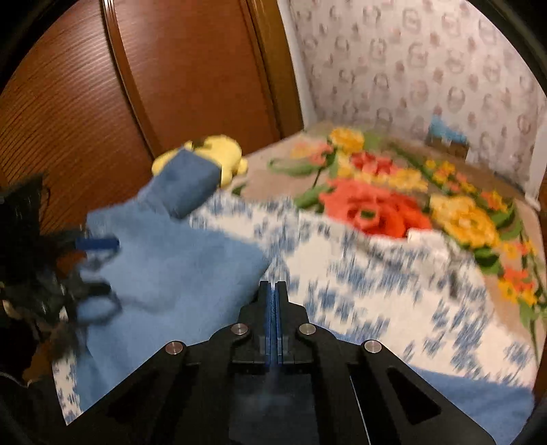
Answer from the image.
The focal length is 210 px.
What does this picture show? A dark gripper reaches over a bed with a patterned white sheet, where crumpled blue fabric lies near a brightly flowered blanket.
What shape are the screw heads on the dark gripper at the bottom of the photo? Round
Report the depth value at the point seen at column 178, row 270. Give it in mm. Roughly 171 millimeters.
Of the two, the spot at column 416, row 359 and the spot at column 319, row 94, which is closest to the camera? The spot at column 416, row 359.
